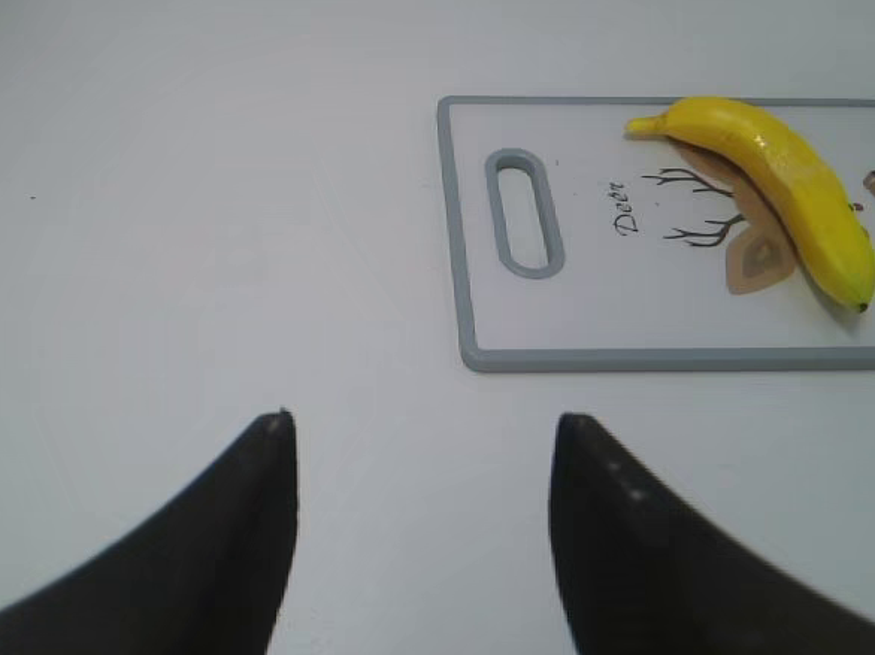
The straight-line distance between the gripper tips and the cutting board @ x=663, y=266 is 35.1 centimeters.
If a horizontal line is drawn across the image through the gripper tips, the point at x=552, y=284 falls above it.
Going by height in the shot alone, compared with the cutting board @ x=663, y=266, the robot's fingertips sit lower.
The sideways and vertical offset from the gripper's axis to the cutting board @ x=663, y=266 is 14.6 centimeters right and 7.5 centimeters down.
